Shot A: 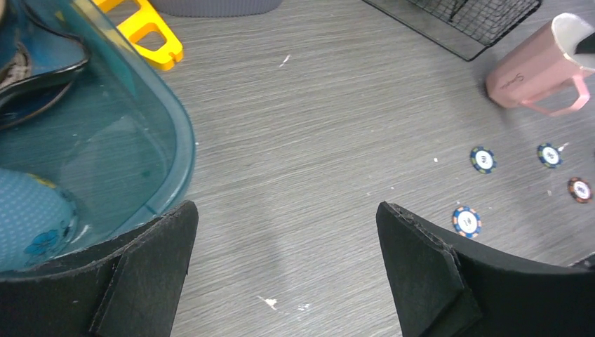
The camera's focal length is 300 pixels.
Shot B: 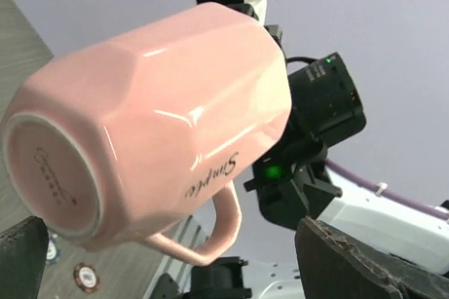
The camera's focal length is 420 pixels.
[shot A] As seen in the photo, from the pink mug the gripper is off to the left.
